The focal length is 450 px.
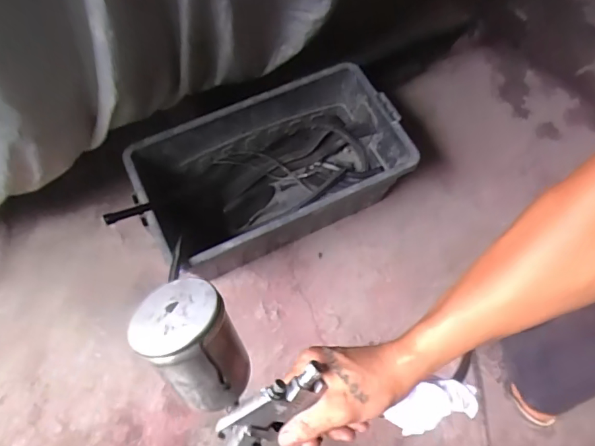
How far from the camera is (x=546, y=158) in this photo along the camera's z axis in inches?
48.46

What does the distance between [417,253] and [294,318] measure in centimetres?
35.1

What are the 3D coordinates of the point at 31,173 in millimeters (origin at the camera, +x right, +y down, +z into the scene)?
(-509, -95, 865)

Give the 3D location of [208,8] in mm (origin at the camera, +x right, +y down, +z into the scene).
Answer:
(-158, -383, 805)

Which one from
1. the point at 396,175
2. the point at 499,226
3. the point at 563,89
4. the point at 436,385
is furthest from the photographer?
the point at 563,89

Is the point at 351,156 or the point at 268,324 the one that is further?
the point at 351,156

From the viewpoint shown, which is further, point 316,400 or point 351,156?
point 351,156

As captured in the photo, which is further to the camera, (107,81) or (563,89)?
(563,89)

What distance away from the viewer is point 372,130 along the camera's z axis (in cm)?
105.8

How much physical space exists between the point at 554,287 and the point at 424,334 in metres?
0.108

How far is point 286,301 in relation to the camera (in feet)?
3.546

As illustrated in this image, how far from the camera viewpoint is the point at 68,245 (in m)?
1.085

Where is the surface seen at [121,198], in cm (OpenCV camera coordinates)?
(-45.1, -6.2, 115.4)

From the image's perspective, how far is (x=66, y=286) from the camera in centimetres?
105.5

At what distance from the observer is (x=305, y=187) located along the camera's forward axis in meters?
1.171

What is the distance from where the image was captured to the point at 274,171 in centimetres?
115.2

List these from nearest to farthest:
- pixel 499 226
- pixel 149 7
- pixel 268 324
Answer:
pixel 149 7, pixel 268 324, pixel 499 226

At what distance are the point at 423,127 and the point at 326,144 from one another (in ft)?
0.998

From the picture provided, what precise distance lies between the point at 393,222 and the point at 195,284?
0.829 meters

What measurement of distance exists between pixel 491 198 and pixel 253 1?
767 mm

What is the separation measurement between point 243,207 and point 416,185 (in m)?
0.452

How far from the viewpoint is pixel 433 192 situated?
118.1 cm

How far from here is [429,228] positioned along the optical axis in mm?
1157
